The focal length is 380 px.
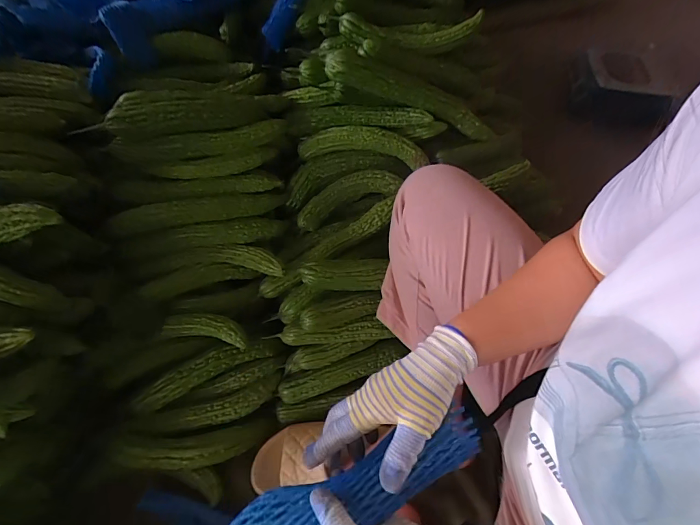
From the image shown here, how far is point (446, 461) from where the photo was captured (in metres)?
0.36

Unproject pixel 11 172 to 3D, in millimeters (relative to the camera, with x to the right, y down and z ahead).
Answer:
(-447, -119, 497)

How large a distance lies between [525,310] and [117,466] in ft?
2.03

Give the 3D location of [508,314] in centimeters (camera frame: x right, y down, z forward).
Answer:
(15.0, 5.0, 35.8)

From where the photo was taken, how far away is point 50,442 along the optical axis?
1.769 feet

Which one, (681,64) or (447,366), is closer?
(447,366)

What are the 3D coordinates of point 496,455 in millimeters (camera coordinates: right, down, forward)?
(237, 312, 608)

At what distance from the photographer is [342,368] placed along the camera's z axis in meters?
0.65

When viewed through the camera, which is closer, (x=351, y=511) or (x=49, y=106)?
(x=351, y=511)

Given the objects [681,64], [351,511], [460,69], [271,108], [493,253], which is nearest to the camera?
[351,511]

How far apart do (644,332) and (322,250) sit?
0.48m

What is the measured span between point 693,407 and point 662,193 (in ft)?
0.43

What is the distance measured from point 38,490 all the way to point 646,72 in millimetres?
1659

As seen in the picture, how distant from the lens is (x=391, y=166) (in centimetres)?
68.1

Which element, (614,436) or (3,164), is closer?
(614,436)

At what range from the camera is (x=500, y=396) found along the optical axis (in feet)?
1.50

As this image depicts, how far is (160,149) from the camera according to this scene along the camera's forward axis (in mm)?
586

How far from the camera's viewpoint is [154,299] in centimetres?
63.8

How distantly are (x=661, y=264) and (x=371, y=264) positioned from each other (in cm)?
40.7

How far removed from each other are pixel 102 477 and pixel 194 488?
13.7cm

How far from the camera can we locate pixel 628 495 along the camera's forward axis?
20.6 centimetres

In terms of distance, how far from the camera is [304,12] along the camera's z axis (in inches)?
27.00

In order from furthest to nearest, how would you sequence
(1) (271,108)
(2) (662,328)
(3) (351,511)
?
(1) (271,108) → (3) (351,511) → (2) (662,328)
